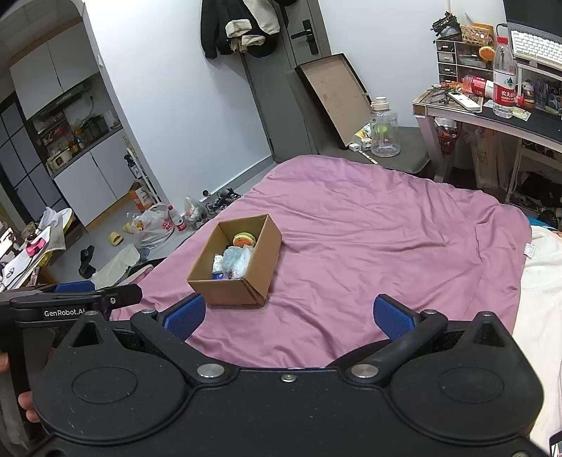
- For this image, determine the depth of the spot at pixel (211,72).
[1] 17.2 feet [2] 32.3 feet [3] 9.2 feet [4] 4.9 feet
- 4
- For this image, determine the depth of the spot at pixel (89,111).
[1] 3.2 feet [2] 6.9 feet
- 2
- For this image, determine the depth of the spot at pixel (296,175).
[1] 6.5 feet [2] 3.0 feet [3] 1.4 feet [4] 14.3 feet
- 2
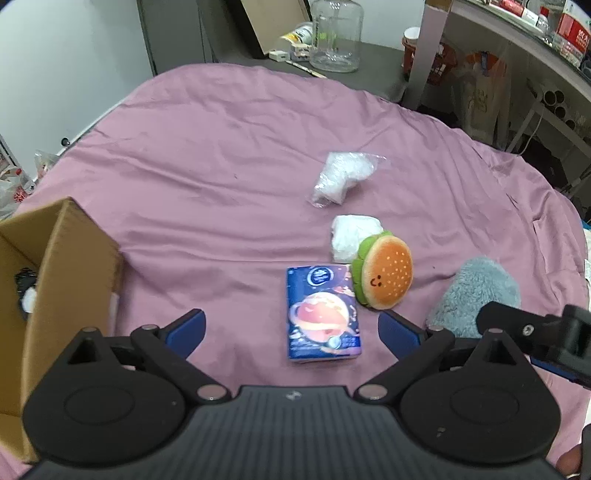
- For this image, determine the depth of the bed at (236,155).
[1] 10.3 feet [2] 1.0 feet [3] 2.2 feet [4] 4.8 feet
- 2
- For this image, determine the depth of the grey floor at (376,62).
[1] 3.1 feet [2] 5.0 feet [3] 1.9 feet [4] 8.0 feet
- 3
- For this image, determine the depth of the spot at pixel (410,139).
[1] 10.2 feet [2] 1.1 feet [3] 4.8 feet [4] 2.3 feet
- 2
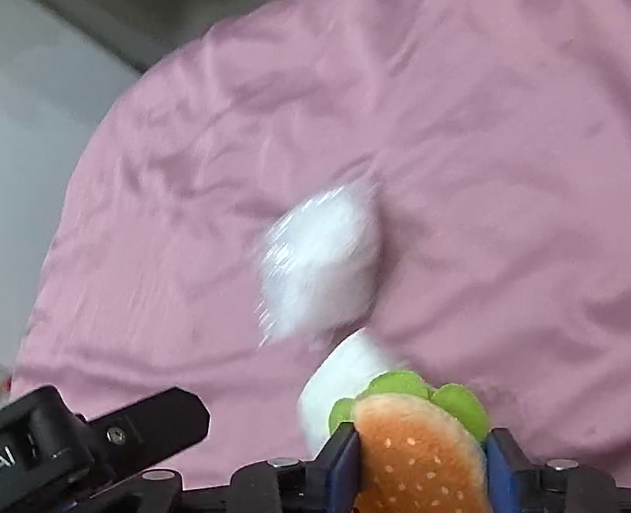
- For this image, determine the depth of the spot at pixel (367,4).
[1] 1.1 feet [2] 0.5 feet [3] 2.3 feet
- 1
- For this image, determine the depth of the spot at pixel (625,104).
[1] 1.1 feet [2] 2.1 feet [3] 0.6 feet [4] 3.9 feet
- 3
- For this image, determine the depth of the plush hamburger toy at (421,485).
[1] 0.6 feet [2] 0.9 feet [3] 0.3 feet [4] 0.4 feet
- 4
